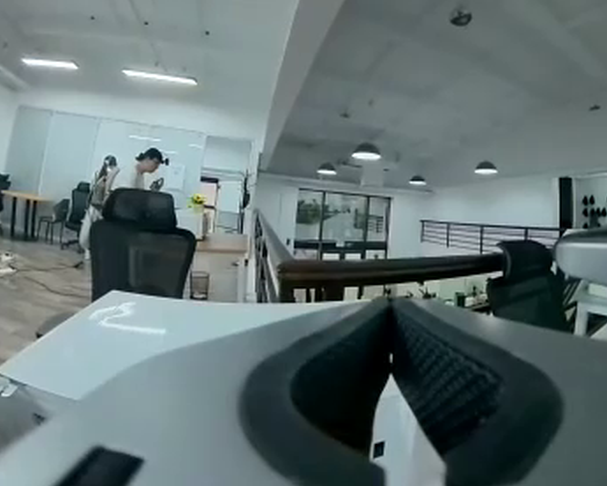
How much further away from here is the spot at pixel (463,194) than the spot at pixel (270,127)?
Options: 579 cm | 275 cm | 839 cm | 399 cm
=> 275 cm
How much further away from here is the spot at pixel (500,213) than the spot at pixel (576,273)?
Options: 972 cm | 3685 cm | 1893 cm | 499 cm
=> 499 cm
How much further away from here is the spot at pixel (498,113) than the spot at pixel (588,11)?
Options: 151 cm | 436 cm | 257 cm
=> 257 cm
Estimate depth: the spot at pixel (220,127).
Options: 250 cm | 831 cm | 455 cm | 137 cm
=> 455 cm
How much is the distance from the spot at pixel (576,273) to the spot at pixel (498,113)?
Options: 263 cm | 131 cm | 526 cm | 65 cm
=> 526 cm
Work out how far the spot at pixel (220,127) is from the spot at pixel (463,194).
Options: 582 cm | 2368 cm | 1483 cm | 929 cm
=> 582 cm
